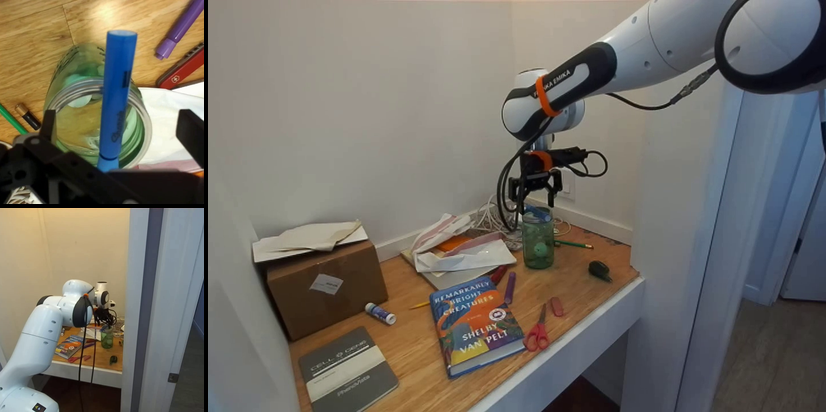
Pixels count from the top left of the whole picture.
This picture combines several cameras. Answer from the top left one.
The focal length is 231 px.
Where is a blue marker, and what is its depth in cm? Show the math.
Position in the image: (117, 98)
Edges: (102, 100), (127, 102)
Span in the image = √((127 − 102)² + (102 − 100)²) = 25 px
Physical span ≈ 1.6 cm
Distance = focal length × physical span ÷ span in the image = 231 × 1.6 ÷ 25 = 14.8 cm
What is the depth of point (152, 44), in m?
0.318
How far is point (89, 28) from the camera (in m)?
0.311
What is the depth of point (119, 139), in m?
0.169
